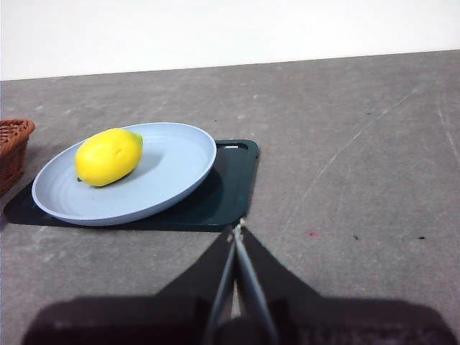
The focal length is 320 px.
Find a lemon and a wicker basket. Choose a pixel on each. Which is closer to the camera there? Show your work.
Lemon: at (111, 154), depth: about 34.2 cm
Wicker basket: at (15, 129), depth: about 40.8 cm
Comparison: 34.2 < 40.8
Closer: lemon
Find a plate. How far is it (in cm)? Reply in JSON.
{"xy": [180, 151], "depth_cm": 41.2}
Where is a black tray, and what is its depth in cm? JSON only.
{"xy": [218, 204], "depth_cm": 32.8}
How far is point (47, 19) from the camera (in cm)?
72.9
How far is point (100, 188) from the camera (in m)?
0.365
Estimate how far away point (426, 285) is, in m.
0.234
